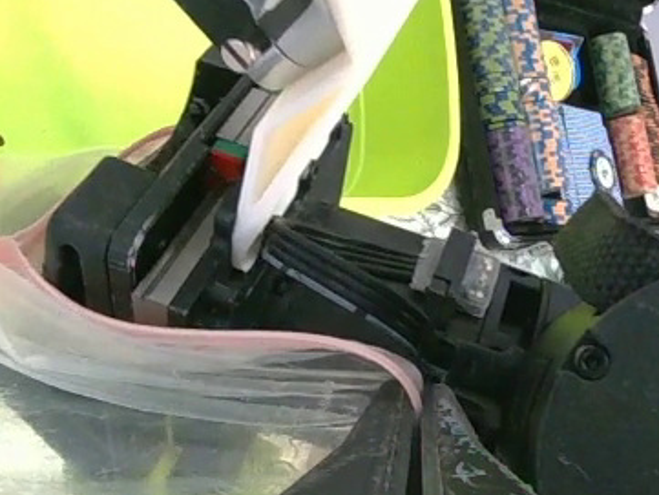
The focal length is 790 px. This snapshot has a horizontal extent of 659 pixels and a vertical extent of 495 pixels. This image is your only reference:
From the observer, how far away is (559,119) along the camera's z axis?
0.629 metres

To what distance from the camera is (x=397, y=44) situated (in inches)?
19.13

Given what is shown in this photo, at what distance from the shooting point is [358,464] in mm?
98

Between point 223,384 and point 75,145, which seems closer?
point 223,384

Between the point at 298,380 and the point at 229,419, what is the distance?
0.068 feet

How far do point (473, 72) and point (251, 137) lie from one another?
43.5 centimetres

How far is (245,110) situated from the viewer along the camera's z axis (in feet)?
0.546

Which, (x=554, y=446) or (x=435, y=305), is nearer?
(x=554, y=446)

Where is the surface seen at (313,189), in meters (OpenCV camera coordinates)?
(-0.003, -0.013, 0.177)

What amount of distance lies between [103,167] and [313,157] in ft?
0.135

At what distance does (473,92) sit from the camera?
0.562 metres

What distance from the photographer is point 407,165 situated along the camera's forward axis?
0.454 metres

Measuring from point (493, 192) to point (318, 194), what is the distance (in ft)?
1.282

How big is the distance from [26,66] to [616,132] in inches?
19.49

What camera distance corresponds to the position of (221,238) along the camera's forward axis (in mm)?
159

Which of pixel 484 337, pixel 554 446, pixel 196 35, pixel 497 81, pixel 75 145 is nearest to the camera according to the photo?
pixel 554 446

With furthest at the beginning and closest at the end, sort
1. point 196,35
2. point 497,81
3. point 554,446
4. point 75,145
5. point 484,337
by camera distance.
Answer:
point 497,81 > point 196,35 > point 75,145 > point 484,337 > point 554,446

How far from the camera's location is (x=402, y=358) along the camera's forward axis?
0.163 meters

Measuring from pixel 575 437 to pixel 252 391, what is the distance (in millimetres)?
64

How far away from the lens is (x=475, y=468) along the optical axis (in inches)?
3.73

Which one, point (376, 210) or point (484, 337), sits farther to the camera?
point (376, 210)

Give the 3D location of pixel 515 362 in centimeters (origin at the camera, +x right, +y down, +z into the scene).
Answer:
(3.8, 2.4, 15.7)

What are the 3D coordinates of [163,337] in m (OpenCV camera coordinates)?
(-0.031, 0.017, 0.155)
